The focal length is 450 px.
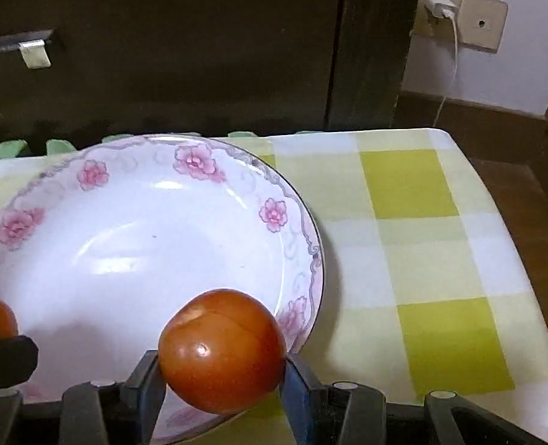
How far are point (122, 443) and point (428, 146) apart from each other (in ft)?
0.91

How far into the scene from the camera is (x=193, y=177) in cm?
26.3

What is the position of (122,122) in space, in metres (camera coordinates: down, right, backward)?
(-0.075, -0.109, -0.311)

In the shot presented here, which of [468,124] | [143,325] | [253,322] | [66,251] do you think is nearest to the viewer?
[253,322]

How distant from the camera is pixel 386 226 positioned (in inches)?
10.42

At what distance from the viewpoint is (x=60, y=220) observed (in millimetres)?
246

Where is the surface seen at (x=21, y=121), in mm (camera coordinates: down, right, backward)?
(-82, -191, -301)

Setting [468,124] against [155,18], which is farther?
[468,124]

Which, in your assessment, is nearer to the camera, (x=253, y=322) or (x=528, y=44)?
(x=253, y=322)

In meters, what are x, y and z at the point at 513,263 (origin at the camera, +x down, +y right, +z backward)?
(0.022, 0.148, -0.248)

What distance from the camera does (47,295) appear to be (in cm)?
21.9

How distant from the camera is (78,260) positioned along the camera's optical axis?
23.6 centimetres

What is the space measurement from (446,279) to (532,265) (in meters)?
0.52

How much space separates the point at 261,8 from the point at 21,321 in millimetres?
227

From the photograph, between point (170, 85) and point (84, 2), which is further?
point (170, 85)

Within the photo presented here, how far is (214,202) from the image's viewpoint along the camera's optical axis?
0.840ft

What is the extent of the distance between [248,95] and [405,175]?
4.64 inches

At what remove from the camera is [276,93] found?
299mm

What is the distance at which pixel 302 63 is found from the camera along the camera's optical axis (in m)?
0.28

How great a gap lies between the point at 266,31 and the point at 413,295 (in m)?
0.18

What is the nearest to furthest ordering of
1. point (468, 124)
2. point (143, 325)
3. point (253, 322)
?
point (253, 322), point (143, 325), point (468, 124)

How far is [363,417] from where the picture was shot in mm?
83

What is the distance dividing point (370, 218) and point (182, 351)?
172mm
